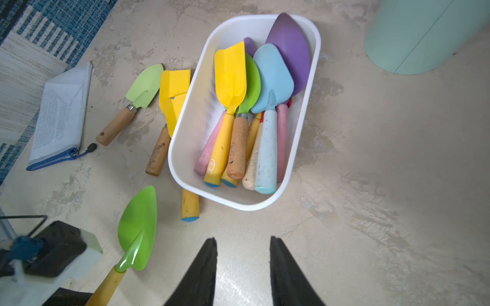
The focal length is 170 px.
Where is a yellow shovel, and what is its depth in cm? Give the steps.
Pixel: (230, 74)
Edge pixels: (221, 175), (232, 45)
Apparent size = √((232 - 221)² + (175 - 45)²) = 130 px
Actual size ≈ 18.5 cm
Depth = focal length × actual size / apparent size = 170 × 18.5 / 130 = 24.2 cm
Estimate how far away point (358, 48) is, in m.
0.265
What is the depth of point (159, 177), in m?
0.313
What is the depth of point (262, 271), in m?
0.232
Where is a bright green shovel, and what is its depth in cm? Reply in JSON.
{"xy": [136, 228], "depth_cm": 22.3}
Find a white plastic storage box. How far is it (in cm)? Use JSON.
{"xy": [203, 109], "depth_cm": 27.3}
